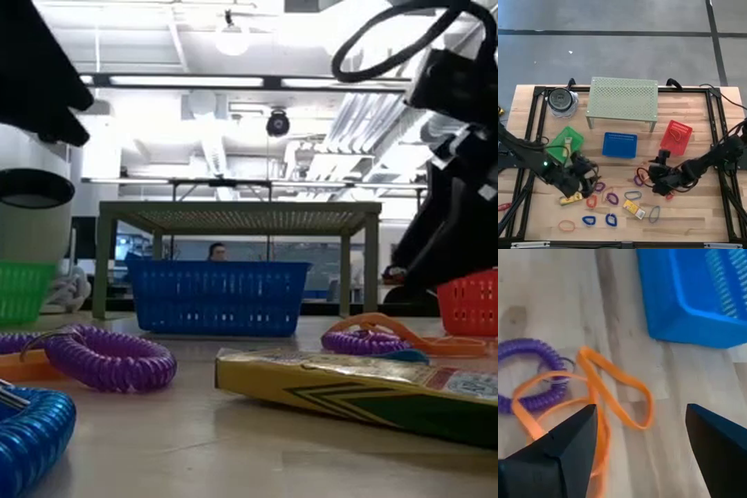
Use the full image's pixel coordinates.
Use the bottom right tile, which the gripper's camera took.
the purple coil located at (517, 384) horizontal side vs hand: Left
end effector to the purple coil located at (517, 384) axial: 0.028 meters
